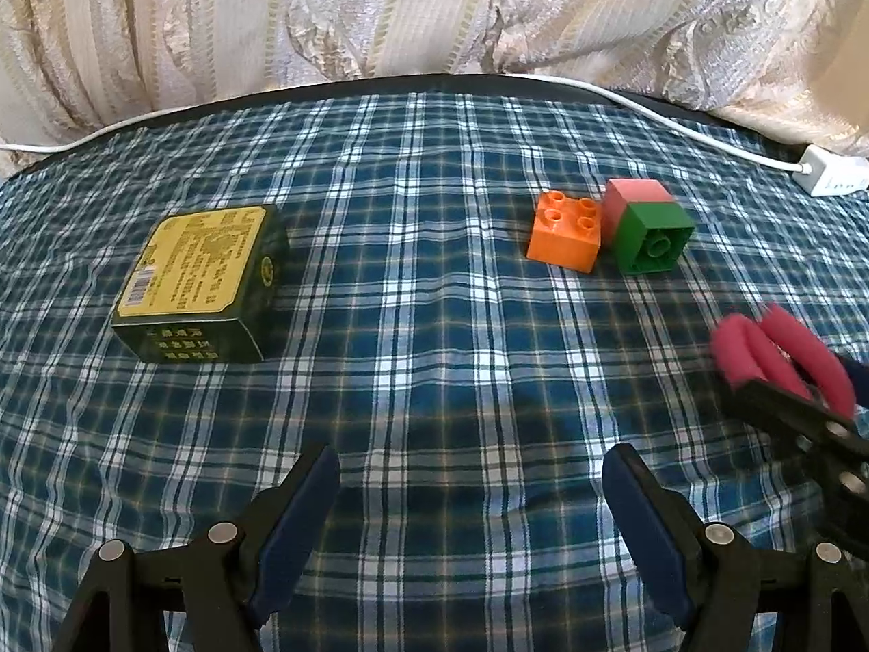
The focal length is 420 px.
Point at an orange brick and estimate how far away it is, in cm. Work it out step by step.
Pixel: (567, 223)
Endpoints: (534, 222), (600, 238)
Apparent span = sqrt((600 - 534)^2 + (238 - 222)^2) = 68 px
Physical span: about 3.1 cm
Depth = focal length * physical span / apparent span = 420 * 3.1 / 68 = 19.1 cm
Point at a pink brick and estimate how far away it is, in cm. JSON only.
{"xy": [621, 192], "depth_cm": 18.7}
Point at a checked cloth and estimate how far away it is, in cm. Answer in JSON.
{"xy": [468, 609], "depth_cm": 10.8}
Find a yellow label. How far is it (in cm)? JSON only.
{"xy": [195, 257], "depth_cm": 14.4}
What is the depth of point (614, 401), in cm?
15.5
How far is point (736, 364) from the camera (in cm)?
14.5
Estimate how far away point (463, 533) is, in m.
0.121
